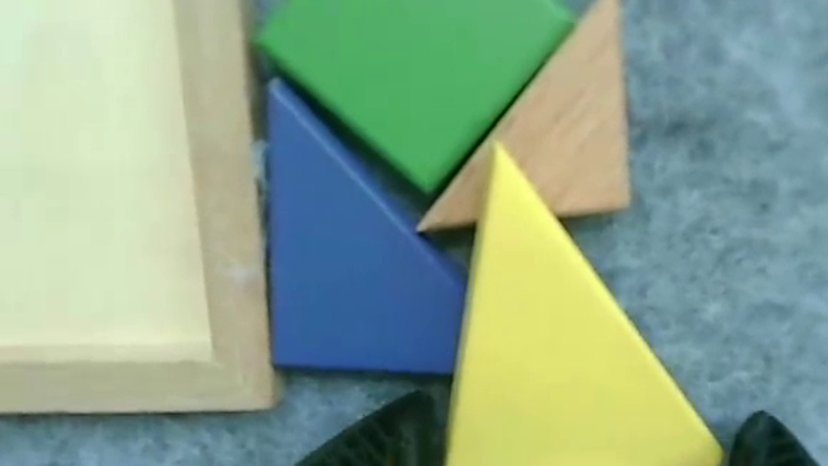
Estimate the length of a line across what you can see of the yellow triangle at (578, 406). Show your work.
True size ≈ 4.3 cm
Edges: (453, 388), (706, 426)
Apparent size = √((706 - 453)² + (426 - 388)²) = 256 px
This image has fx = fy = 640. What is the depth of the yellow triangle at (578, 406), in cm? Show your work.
Distance = focal length × true size / apparent size = 640 × 4.3 / 256 = 10.8 cm
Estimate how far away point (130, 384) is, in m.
0.119
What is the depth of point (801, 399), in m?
0.119
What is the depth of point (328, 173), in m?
0.107
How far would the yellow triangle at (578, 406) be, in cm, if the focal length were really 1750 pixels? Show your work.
Distance = focal length × true size / apparent size = 1750 × 4.3 / 256 = 29.4 cm
